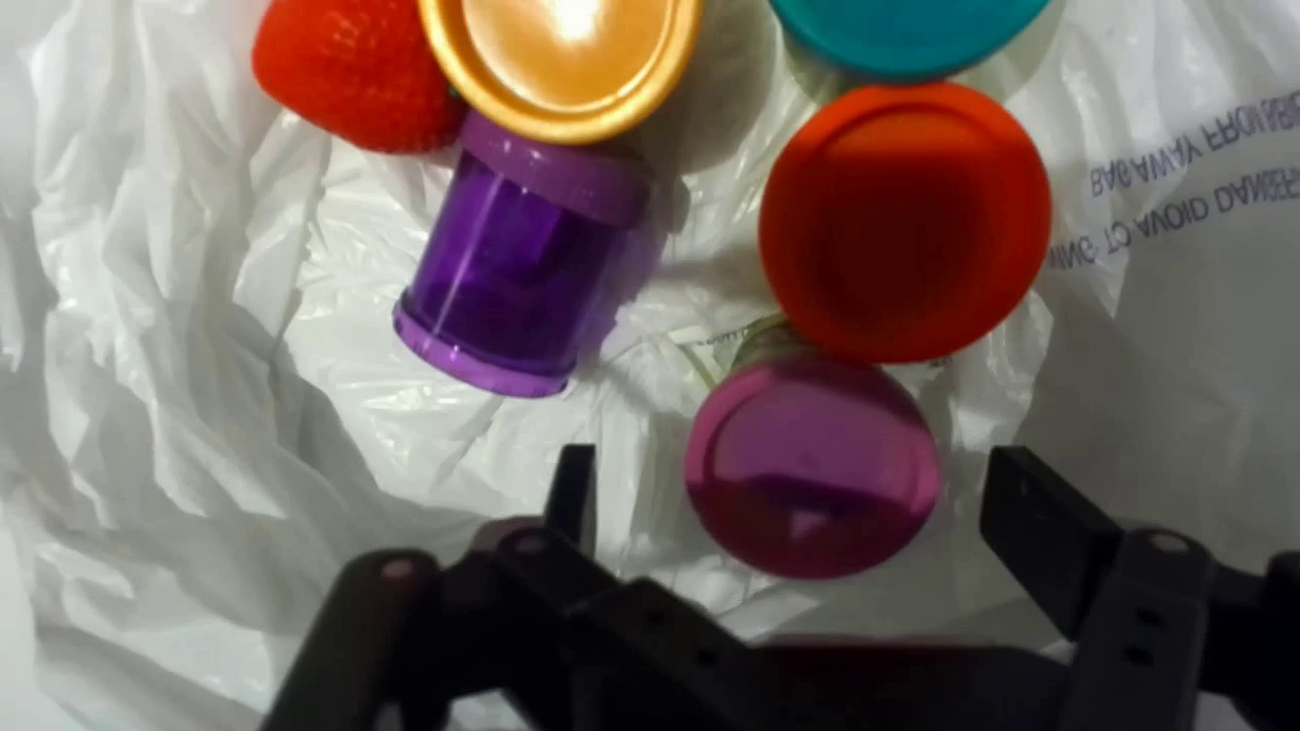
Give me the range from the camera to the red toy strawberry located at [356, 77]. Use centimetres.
About 15.4 cm from the camera.
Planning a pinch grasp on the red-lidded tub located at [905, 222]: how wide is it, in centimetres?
roughly 5.3 cm
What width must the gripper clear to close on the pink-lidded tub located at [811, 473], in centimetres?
About 5.3 cm, judging by the image.
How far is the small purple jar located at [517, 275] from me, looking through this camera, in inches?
I'd say 6.5 in.
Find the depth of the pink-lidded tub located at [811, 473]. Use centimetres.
It's roughly 16.0 cm from the lens.
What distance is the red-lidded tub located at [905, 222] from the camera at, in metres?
0.142 m.
